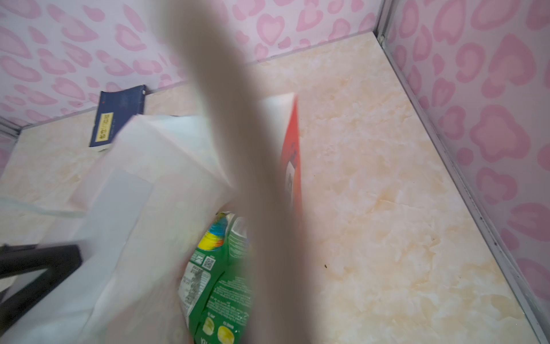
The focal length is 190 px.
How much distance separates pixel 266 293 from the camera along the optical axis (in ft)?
0.252

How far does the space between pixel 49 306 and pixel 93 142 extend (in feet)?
1.726

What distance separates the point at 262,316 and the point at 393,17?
2.190 feet

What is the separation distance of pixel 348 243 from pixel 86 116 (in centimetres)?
79.6

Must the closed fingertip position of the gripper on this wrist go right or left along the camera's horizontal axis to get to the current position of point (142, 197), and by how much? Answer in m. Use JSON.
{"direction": "left", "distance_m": 0.114}

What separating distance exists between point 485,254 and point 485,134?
0.619 feet

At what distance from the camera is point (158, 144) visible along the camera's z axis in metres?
0.167

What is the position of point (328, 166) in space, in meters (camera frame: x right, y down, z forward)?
(0.112, -0.011, 0.392)

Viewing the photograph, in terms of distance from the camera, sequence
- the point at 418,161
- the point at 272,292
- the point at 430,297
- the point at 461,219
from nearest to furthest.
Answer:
the point at 272,292
the point at 430,297
the point at 461,219
the point at 418,161

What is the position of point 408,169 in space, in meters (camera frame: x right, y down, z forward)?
(0.254, -0.005, 0.363)

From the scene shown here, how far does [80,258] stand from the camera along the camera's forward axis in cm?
12.7

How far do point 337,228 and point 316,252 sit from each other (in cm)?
5.4

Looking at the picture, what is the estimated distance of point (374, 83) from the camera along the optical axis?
1.467 ft

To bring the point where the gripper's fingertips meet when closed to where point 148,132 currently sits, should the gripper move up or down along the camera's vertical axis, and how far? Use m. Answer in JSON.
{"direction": "up", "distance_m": 0.081}

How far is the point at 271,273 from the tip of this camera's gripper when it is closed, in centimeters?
14.1

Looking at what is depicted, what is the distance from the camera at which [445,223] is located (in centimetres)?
32.0

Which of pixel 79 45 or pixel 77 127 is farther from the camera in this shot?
pixel 77 127

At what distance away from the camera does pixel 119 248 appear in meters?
0.162

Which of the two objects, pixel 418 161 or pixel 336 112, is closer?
pixel 418 161

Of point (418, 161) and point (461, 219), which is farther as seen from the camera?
point (418, 161)

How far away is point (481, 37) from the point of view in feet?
1.018

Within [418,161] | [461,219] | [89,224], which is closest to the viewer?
[89,224]

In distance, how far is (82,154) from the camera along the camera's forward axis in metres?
0.531

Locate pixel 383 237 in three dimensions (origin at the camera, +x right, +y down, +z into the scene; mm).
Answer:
(189, 104, 328)

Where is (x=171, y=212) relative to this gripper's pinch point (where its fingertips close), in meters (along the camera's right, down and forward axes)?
(-0.103, -0.012, 0.102)

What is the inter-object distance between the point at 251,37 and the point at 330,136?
1.103 feet

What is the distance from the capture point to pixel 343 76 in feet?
1.543
